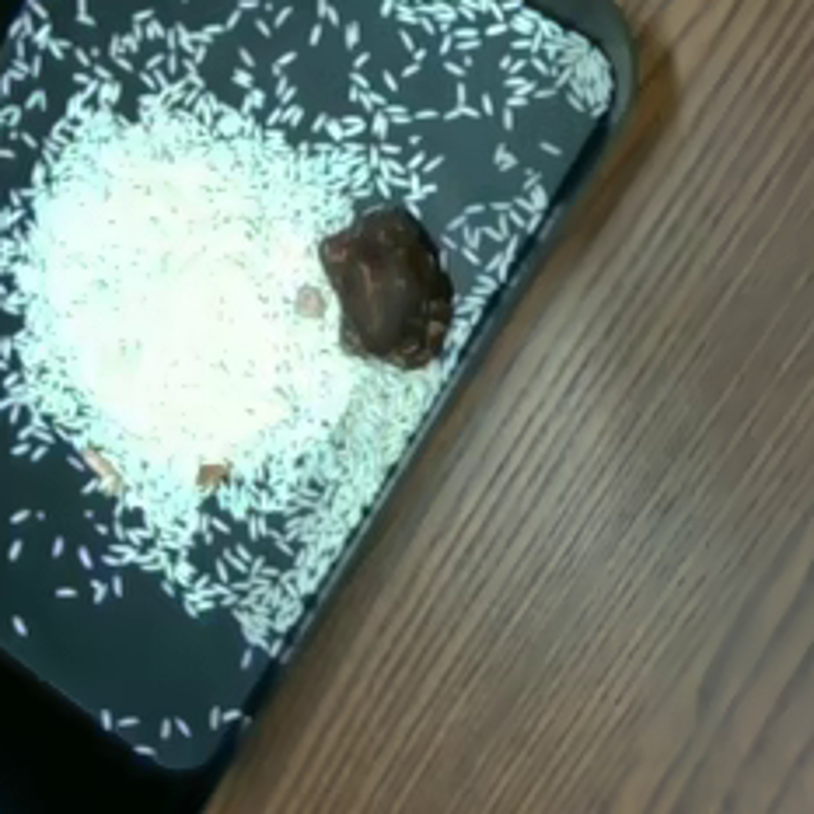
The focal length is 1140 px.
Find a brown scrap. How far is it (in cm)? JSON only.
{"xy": [386, 284], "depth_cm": 30.3}
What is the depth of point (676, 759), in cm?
31.2
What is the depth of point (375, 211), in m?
0.318
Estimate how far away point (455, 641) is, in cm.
32.3
